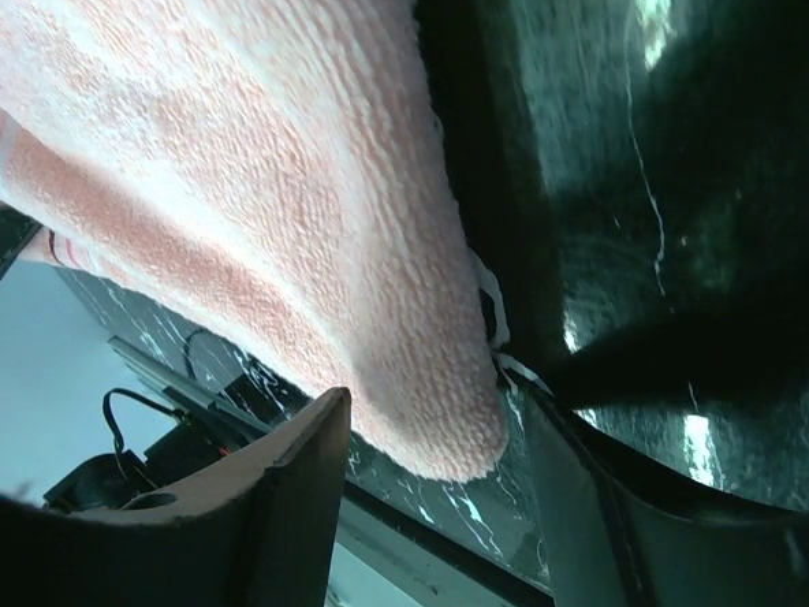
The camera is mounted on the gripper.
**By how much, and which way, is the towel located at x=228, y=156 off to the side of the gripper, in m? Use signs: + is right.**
-0.054

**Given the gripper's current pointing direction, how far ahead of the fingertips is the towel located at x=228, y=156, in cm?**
4.3

